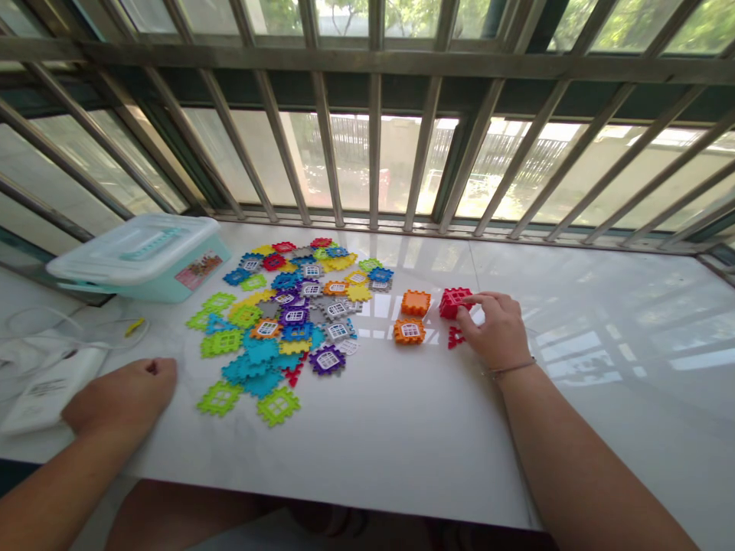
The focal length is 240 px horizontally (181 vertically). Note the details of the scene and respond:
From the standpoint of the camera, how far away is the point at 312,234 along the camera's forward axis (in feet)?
2.369

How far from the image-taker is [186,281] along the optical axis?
50.9cm

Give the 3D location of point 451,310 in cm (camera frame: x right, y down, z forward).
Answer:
(16.3, 8.9, 44.4)

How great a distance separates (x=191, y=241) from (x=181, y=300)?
16.7cm

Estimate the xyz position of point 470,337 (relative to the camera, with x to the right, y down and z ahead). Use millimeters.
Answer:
(165, 131, 364)

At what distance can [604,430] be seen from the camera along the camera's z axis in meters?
1.060

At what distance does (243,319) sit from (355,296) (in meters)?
0.221

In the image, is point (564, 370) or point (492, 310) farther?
point (564, 370)

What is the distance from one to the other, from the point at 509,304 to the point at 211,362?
1.674 ft

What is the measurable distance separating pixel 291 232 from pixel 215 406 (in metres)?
0.566

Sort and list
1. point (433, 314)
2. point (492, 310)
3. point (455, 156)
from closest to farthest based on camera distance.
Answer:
point (492, 310) → point (433, 314) → point (455, 156)

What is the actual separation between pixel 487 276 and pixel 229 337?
30.45 inches

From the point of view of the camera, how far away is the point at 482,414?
333mm

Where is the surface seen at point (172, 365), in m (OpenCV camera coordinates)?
(-0.320, 0.198, 0.407)

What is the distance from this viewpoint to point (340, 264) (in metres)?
0.585

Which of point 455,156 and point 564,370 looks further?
point 564,370

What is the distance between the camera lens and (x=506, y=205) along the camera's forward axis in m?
4.405

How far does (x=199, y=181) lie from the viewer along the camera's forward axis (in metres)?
0.701

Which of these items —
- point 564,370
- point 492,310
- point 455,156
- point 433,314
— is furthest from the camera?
point 564,370

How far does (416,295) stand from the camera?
18.16 inches

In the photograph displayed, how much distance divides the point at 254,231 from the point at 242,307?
0.386 m

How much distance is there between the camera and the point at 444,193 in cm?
61.3

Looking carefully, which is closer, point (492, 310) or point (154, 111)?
point (492, 310)
